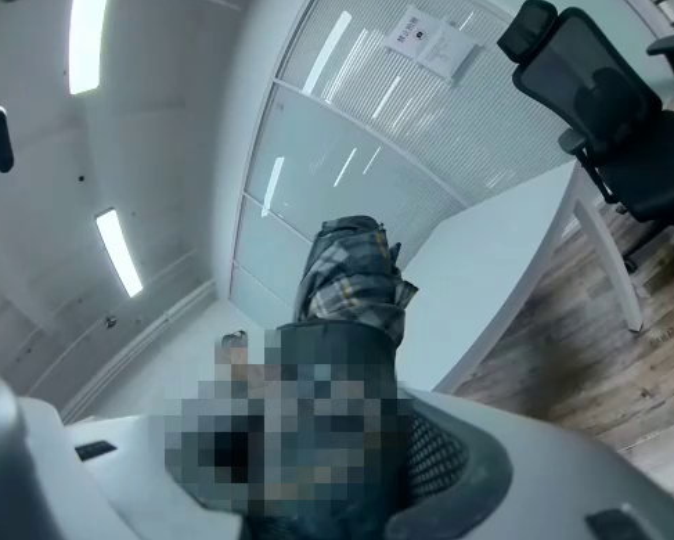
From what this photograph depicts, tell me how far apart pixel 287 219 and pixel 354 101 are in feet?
3.660

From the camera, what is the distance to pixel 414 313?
0.748 m

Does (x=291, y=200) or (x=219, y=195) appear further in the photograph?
(x=219, y=195)

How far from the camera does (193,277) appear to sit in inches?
116.26

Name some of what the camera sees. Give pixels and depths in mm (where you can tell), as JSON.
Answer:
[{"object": "umbrella", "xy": [350, 279]}, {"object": "table", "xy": [508, 254], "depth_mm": 448}]

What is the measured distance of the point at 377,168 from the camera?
4.430 ft

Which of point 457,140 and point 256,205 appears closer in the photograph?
point 457,140

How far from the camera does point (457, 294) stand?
564 millimetres

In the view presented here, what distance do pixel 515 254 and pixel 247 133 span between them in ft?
6.664

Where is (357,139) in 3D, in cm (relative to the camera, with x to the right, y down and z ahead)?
(13.7, -88.9, 129.4)

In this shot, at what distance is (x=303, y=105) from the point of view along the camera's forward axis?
1.300 meters

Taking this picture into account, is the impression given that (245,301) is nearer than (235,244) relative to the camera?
No

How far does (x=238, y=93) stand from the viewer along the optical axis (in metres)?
1.399

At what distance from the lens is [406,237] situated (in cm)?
151.5

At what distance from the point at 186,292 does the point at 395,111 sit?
3.532 metres

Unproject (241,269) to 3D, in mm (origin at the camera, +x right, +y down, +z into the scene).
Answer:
(-1217, -13, 2547)

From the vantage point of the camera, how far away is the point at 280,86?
1.274 m

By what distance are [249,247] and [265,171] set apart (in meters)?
0.907
